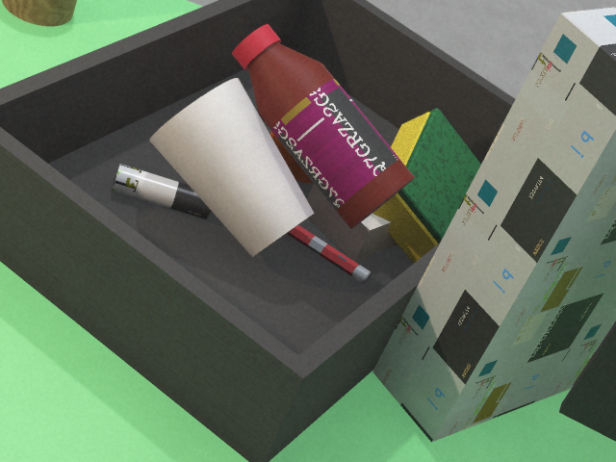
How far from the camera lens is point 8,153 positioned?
30.46 inches

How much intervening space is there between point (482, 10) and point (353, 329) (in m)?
2.585

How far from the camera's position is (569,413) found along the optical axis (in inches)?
30.12

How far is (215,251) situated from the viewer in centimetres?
88.2

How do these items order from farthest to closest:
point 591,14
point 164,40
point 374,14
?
point 374,14
point 164,40
point 591,14

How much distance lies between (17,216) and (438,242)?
286 millimetres

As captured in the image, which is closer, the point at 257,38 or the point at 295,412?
the point at 295,412

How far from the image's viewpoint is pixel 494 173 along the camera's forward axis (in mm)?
744

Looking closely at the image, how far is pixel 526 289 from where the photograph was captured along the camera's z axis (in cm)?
74.7

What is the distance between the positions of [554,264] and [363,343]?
0.118 m

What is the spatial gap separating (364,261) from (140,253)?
22.4cm

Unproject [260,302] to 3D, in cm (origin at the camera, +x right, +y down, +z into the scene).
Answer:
(-3.0, 4.5, 85.9)

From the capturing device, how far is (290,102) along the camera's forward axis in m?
0.849

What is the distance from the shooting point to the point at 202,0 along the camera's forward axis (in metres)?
2.838

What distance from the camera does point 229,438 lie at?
761mm

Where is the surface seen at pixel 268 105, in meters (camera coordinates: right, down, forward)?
(-0.025, -0.079, 0.856)

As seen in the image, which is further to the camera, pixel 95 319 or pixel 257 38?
pixel 257 38
